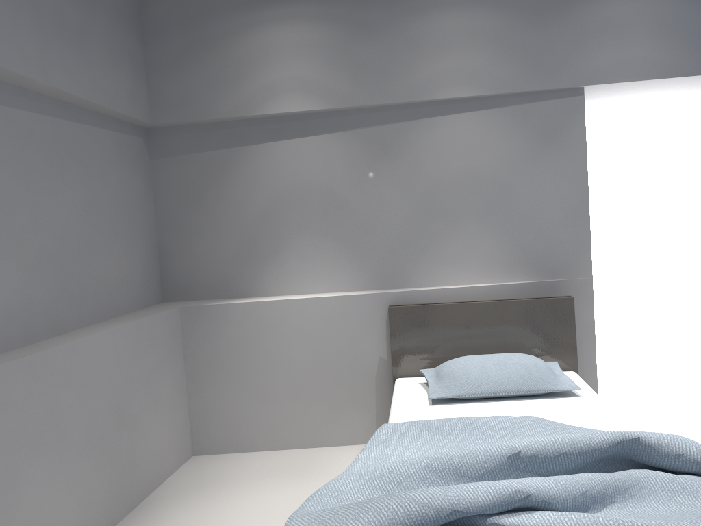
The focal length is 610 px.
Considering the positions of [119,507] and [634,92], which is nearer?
[119,507]

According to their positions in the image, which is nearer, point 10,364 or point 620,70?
point 10,364

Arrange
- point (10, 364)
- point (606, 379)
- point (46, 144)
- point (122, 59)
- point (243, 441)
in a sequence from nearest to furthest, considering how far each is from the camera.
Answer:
1. point (10, 364)
2. point (46, 144)
3. point (122, 59)
4. point (243, 441)
5. point (606, 379)

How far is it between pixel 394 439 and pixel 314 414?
1347 mm

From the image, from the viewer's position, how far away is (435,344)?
3456 mm

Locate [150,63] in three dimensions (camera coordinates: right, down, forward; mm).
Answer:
(-1205, -1201, 3654)

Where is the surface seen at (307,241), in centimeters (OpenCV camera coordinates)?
(-26, -13, 373)

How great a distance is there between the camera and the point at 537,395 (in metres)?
2.93

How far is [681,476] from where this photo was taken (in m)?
1.78

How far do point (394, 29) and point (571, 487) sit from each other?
107 inches

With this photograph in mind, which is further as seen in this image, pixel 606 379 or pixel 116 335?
pixel 606 379

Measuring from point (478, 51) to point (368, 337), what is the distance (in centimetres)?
178

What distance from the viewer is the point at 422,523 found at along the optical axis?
1.56m

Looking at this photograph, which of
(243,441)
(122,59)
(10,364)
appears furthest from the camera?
(243,441)

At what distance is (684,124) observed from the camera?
173 inches

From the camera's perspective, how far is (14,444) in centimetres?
221

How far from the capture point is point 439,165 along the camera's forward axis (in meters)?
3.61

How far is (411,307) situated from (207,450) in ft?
4.87

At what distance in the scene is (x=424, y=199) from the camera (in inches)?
143

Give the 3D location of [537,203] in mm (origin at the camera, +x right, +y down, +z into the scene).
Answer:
(1097, -351, 3556)

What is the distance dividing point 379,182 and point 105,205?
1.55 meters

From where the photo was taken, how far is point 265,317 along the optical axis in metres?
3.57

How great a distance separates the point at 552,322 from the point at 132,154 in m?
2.61
